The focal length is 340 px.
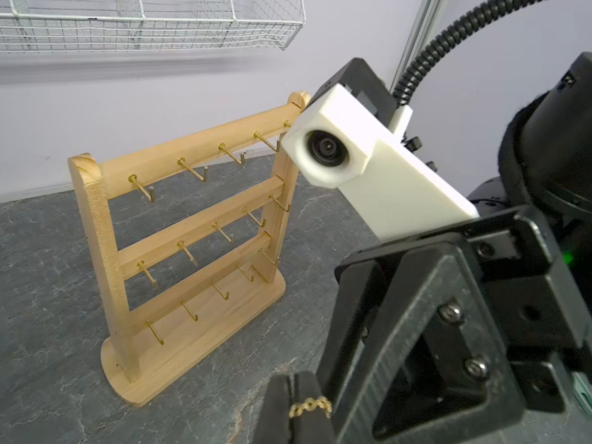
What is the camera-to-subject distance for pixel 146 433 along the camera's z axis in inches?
14.74

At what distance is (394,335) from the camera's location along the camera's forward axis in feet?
0.391

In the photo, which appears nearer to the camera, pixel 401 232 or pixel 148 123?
pixel 401 232

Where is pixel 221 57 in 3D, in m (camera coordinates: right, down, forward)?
(-0.138, -0.286, 0.616)

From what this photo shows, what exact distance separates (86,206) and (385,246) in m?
0.201

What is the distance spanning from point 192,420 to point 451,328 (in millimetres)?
355

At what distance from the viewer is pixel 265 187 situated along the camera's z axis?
0.397 meters

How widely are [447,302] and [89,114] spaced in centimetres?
61.8

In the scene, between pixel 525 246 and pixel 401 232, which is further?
pixel 401 232

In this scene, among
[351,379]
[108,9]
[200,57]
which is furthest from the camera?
[200,57]

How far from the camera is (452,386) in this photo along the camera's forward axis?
0.137 meters

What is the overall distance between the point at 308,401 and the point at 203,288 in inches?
13.81

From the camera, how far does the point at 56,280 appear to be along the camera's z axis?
1.525ft

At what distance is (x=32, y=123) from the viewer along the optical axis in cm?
52.1

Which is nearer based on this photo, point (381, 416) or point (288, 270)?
point (381, 416)

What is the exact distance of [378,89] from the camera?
15.4cm

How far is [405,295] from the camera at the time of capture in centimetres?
12.7

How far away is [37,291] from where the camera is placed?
1.474 ft

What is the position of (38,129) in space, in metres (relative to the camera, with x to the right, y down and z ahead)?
(-0.414, -0.140, 0.529)

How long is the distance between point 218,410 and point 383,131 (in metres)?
0.372

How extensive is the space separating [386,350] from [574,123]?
0.127 metres

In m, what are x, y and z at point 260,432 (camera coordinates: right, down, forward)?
(-0.008, 0.041, 0.075)

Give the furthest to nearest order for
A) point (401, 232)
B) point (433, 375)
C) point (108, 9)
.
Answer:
point (108, 9) → point (401, 232) → point (433, 375)
